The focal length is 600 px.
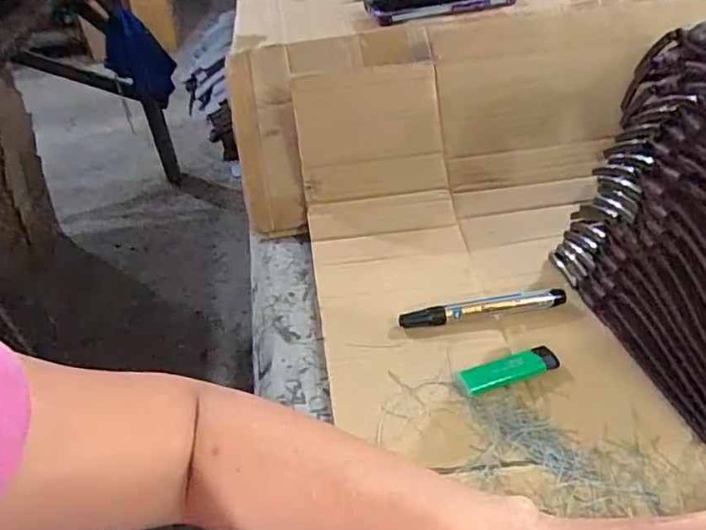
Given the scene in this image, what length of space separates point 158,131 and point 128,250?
652 mm

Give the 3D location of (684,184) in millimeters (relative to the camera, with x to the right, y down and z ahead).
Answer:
(230, -56, 415)

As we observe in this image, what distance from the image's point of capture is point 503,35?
2.136 feet

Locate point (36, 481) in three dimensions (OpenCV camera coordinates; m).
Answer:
(-0.136, 0.093, 0.263)

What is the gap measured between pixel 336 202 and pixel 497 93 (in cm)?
20.9

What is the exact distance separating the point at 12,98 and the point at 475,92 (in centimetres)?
204.8

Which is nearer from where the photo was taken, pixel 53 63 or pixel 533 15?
pixel 533 15

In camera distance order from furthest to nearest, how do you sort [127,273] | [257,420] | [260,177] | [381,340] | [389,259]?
[127,273] > [260,177] > [389,259] > [381,340] > [257,420]

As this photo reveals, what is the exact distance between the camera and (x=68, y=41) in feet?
7.568

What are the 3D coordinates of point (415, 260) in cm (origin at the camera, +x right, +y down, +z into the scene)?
(6.1, -0.4, 58.6)

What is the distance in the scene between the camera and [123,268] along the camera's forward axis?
2093 millimetres

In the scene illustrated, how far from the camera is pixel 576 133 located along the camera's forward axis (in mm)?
639

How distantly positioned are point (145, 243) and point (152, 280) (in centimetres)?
20.0

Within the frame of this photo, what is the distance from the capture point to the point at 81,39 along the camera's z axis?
228.7cm

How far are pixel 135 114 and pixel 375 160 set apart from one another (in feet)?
7.739

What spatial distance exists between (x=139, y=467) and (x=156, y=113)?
240.8cm

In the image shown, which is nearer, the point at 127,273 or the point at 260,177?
the point at 260,177

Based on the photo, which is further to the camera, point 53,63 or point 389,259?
point 53,63

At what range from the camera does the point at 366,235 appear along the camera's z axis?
2.010ft

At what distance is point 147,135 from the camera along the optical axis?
268.9cm

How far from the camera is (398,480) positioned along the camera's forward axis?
29.6 centimetres

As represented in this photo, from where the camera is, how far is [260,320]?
0.548m

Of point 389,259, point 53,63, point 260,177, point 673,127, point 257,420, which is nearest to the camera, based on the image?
point 257,420
